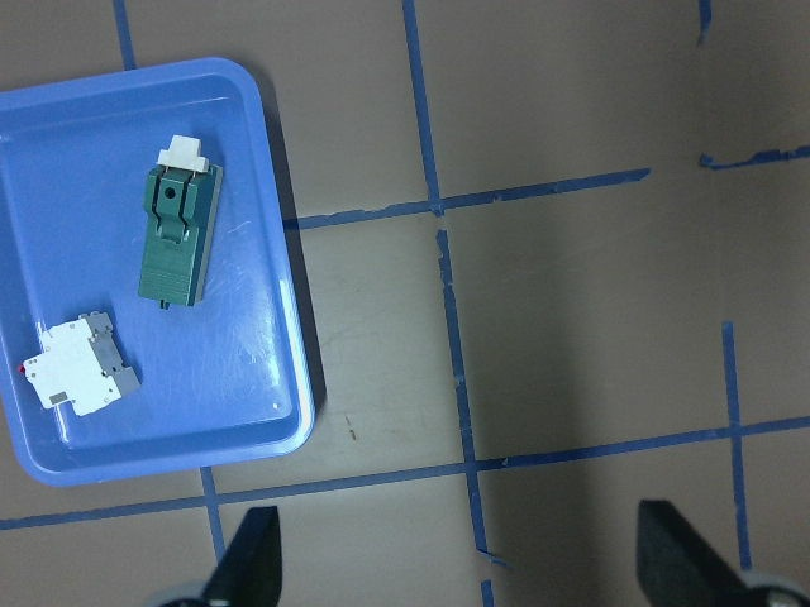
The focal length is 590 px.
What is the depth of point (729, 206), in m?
0.51
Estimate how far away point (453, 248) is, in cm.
51.1
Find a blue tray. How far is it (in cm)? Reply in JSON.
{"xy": [223, 397], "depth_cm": 52.6}
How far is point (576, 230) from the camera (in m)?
0.51
